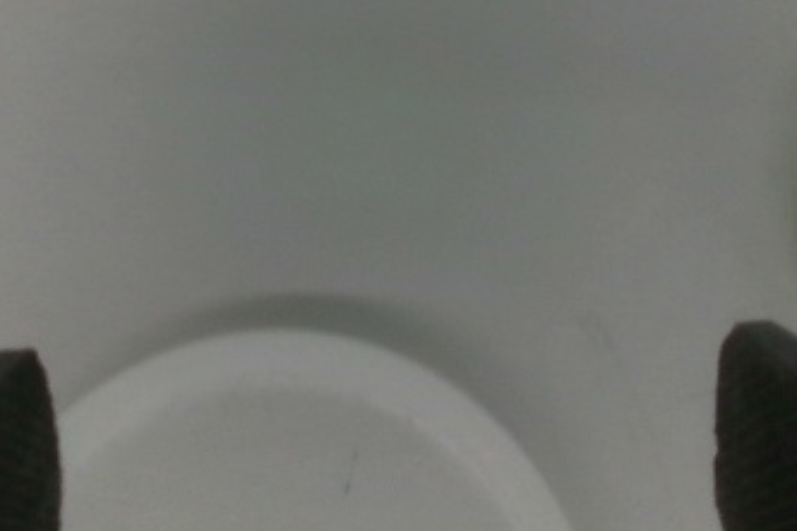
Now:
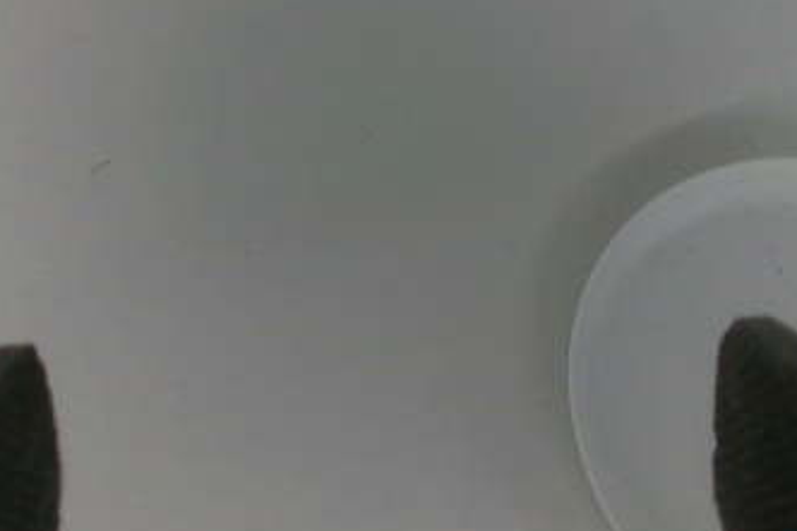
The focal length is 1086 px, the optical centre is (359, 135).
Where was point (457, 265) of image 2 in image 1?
[731, 31]
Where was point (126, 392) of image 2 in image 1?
[399, 9]
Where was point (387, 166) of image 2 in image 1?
out of view
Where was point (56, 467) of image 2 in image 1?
on the gripper
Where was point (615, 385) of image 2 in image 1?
out of view
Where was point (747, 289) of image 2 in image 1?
out of view
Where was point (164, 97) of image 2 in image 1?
out of view
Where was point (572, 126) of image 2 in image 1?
out of view
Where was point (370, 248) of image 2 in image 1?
out of view
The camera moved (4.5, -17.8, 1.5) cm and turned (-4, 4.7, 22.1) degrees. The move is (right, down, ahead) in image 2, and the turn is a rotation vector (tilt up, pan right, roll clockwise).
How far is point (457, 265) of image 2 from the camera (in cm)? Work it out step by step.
Same point in image 1: (731, 31)
Lens distortion: small
Without the rotation = (731, 31) rotated by (4, -4.7, -22.1) degrees = (561, -156)
Shift in y = -156 - 265 = -421 px
Pixels from centre = -156 - 135 = -291 px
Depth = (focal length × move down - pixels from centre × move ahead) / shift = (1086 × (-17.8) - (-291) × 1.5) / (-421) = (-19330.8 - (-436.5)) / (-421) = -18894.3 / (-421) = 44.9 cm
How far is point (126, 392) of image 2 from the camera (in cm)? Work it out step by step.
Same point in image 1: (399, 9)
Lens distortion: small
Without the rotation = (399, 9) rotated by (4, -4.7, -22.1) degrees = (246, -56)
Shift in y = -56 - 392 = -448 px
Pixels from centre = -56 - 135 = -191 px
Depth = (focal length × move down - pixels from centre × move ahead) / shift = (1086 × (-17.8) - (-191) × 1.5) / (-448) = (-19330.8 - (-286.5)) / (-448) = -19044.3 / (-448) = 42.5 cm
